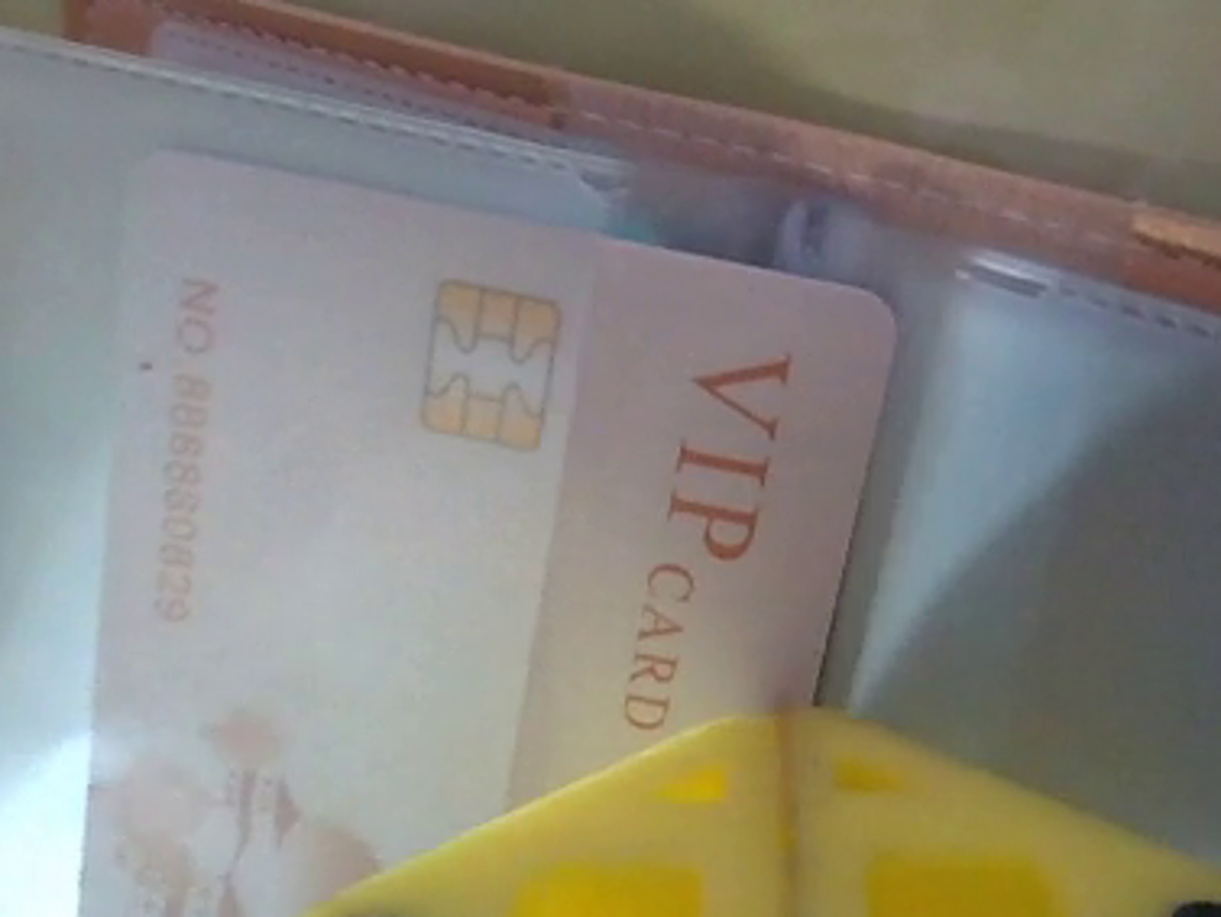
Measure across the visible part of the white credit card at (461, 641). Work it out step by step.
True span ≈ 5.6 cm
Opposite edges: (106, 600), (811, 683)
Span in the image = √((811 − 106)² + (683 − 600)²) = 710 px
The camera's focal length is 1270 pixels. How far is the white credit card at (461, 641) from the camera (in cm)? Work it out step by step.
Distance from the camera = focal length × true span ÷ span in the image = 1270 × 5.6 ÷ 710 = 10.0 cm
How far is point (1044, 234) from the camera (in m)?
0.087
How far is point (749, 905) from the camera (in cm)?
6.5
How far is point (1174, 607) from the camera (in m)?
0.086
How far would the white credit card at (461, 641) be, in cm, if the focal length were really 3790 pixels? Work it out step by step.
Distance from the camera = focal length × true span ÷ span in the image = 3790 × 5.6 ÷ 710 = 29.9 cm
